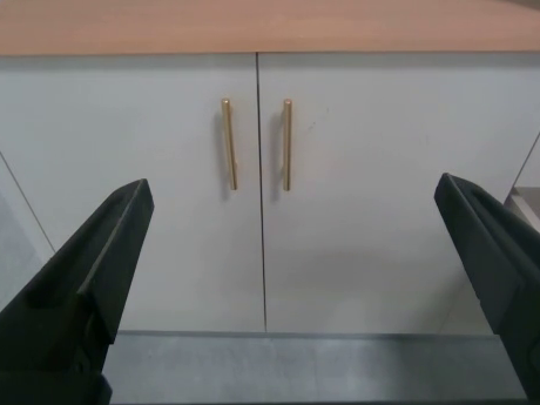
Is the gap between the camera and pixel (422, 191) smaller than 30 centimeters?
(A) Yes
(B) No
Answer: B
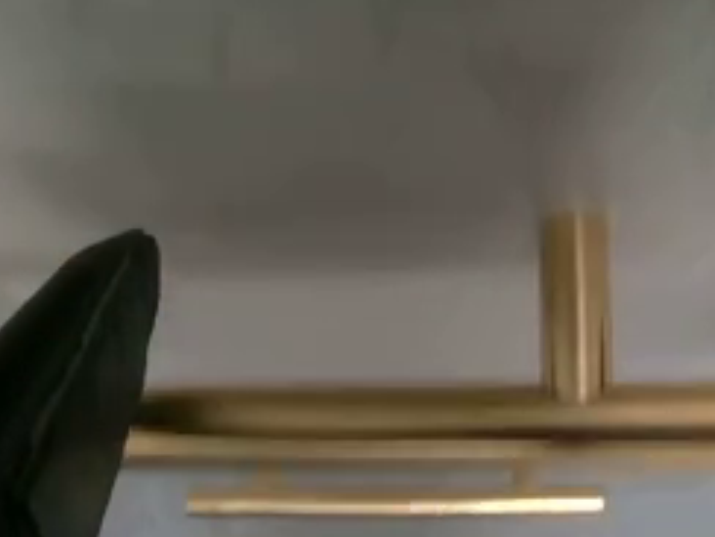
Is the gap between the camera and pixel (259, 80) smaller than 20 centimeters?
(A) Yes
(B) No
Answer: A
